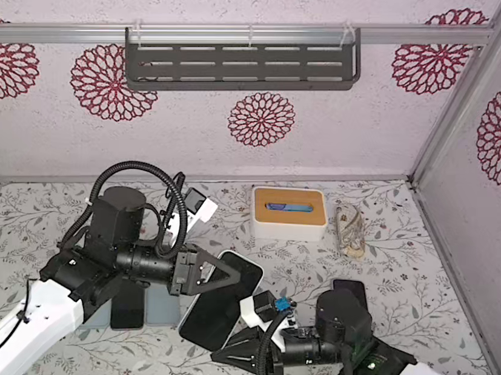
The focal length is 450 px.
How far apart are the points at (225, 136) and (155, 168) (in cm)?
68.5
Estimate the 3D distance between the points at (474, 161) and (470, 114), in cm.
11.5
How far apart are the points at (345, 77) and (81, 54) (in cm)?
57.3
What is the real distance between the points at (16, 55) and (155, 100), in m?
0.33
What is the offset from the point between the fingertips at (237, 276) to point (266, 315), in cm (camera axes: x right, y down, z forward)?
3.2, 4.5, -5.4
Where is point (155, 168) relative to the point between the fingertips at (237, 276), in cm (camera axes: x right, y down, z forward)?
-11.2, -14.3, -12.7
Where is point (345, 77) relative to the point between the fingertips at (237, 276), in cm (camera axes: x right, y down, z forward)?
26.1, -38.5, 29.2
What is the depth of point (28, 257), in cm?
106.8
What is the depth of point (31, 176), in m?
1.26
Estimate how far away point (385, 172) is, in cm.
128.2
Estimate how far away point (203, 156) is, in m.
1.23
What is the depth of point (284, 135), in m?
1.19
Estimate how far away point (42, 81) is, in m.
1.04
